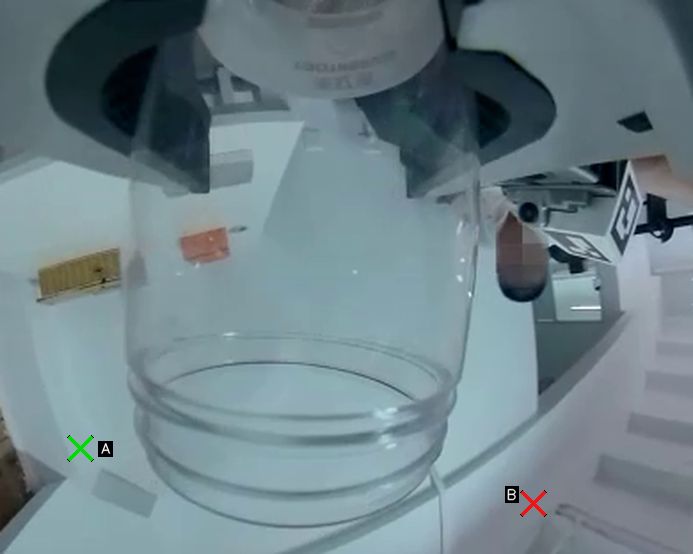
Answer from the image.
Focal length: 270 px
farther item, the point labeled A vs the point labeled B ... the point labeled B
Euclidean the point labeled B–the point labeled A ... 112.6 inches
